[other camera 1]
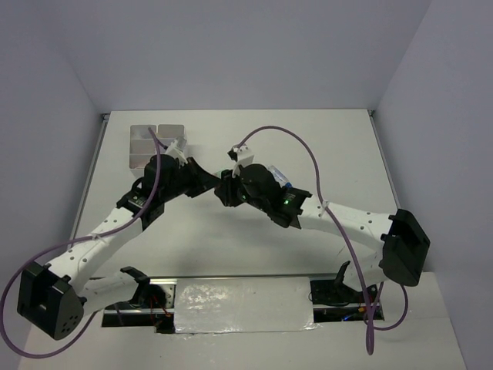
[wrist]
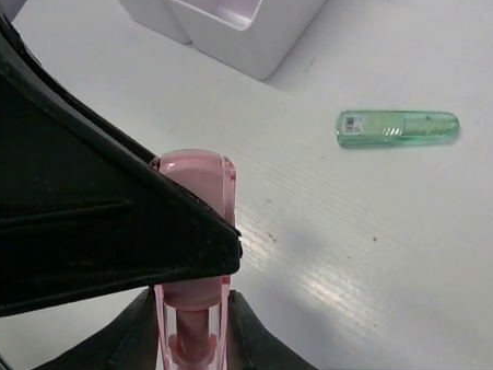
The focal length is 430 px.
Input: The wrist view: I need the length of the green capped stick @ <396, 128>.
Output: around 8.6 cm
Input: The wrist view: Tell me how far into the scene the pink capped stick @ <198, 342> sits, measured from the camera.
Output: around 14.8 cm
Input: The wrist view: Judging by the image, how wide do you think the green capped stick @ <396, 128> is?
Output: around 2.6 cm
